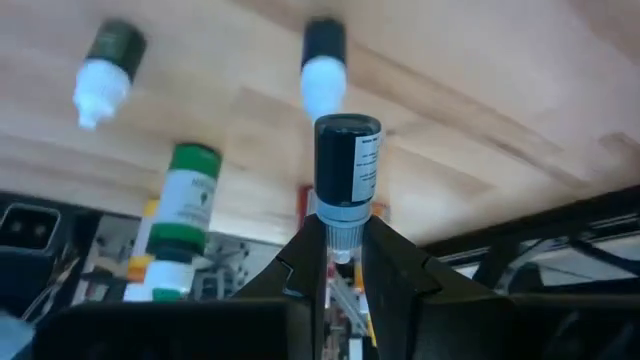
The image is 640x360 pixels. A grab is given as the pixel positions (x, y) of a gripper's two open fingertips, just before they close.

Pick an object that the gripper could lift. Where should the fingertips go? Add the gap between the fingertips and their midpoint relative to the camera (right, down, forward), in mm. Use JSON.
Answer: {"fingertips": [[61, 32], [162, 81]], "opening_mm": 40, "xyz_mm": [-88, -52, 140]}

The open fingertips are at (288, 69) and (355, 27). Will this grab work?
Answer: Yes

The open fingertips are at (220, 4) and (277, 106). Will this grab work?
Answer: No

